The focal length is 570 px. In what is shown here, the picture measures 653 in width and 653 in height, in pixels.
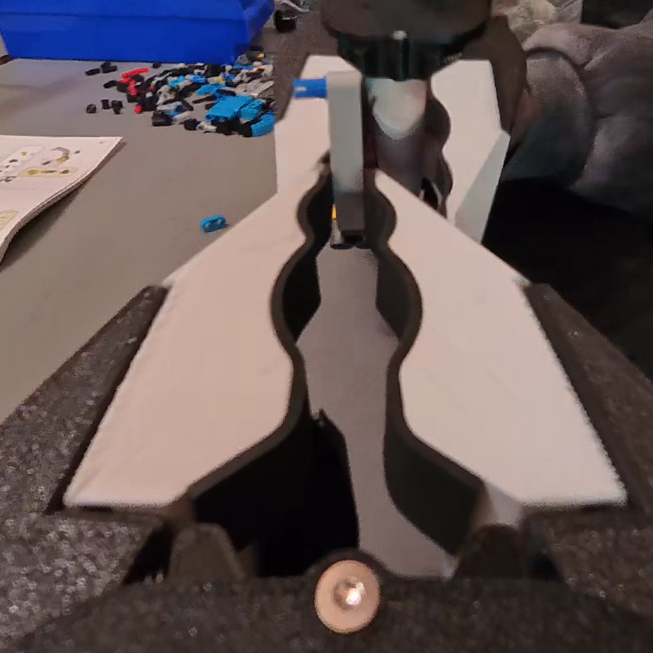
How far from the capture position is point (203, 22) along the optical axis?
57.9 centimetres

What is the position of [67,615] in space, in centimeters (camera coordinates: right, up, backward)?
(-2.2, -2.4, -5.7)

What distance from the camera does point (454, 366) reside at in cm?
8.1

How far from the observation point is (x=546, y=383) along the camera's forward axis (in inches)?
3.09

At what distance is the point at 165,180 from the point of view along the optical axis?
40.1 cm

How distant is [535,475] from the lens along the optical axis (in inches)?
2.71

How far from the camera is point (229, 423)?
7.6 cm

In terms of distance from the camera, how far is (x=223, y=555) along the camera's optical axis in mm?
63

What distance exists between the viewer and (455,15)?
0.710 feet

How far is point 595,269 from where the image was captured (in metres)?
0.28
